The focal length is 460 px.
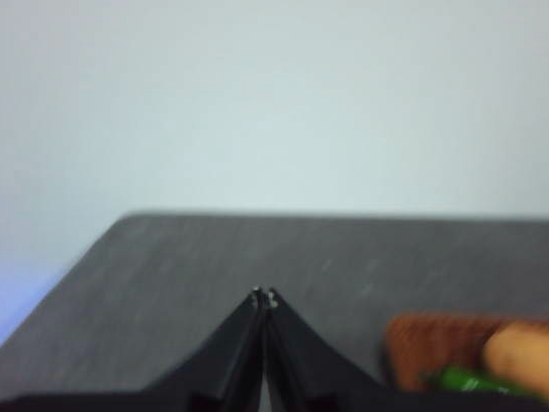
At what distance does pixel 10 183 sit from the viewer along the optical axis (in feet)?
2.675

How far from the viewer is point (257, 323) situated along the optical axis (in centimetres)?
10.8

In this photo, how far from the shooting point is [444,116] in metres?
0.796

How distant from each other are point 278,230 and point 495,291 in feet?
1.134

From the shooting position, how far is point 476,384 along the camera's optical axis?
0.398 metres

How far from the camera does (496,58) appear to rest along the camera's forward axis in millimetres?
759

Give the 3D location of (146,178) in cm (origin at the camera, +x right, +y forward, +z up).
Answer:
(-23.1, 82.3, 4.9)

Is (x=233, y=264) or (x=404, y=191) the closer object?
(x=233, y=264)

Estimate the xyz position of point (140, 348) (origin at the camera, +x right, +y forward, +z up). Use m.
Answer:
(-0.148, 0.502, -0.157)

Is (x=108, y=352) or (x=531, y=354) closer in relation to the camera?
(x=531, y=354)

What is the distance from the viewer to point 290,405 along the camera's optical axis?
87mm

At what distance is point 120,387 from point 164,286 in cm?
18.6

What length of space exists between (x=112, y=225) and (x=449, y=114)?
620 millimetres

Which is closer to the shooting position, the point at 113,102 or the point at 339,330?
the point at 339,330

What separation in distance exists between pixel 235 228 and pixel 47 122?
0.365 meters

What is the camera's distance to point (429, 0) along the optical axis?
0.724 metres

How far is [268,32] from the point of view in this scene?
28.84 inches

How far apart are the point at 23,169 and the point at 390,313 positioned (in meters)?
0.662

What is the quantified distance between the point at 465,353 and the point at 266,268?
30.0 centimetres

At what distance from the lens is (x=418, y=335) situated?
45.5 centimetres

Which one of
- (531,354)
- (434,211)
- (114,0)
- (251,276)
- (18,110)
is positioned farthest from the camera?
(434,211)

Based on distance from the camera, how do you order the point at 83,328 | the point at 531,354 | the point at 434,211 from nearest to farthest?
the point at 531,354 → the point at 83,328 → the point at 434,211

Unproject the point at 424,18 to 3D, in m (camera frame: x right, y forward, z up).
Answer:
(0.235, 0.733, 0.294)
